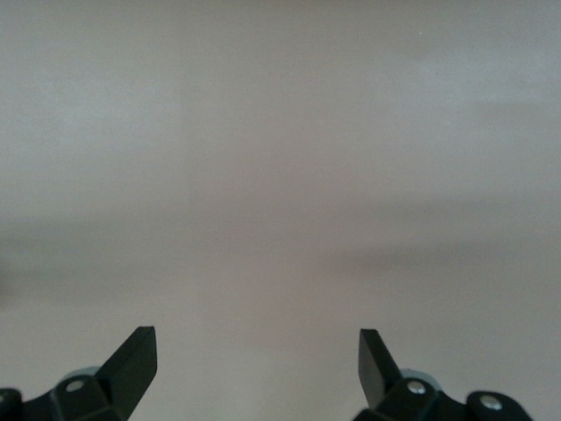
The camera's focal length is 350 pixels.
Order the point at (347, 12) and the point at (268, 404) by distance to the camera: which is closest? Use a full sentence. Of the point at (347, 12) and the point at (268, 404), the lower depth value goes to the point at (347, 12).
From this vantage point, how far off is the point at (541, 214)? Use a full sentence. From the viewpoint of this photo, the point at (541, 214) is 56.1 cm away.
If I'm looking through this camera, how far away is the point at (469, 311)? Use a full sentence. By my estimate, the point at (469, 311) is 59.4 cm from the camera.
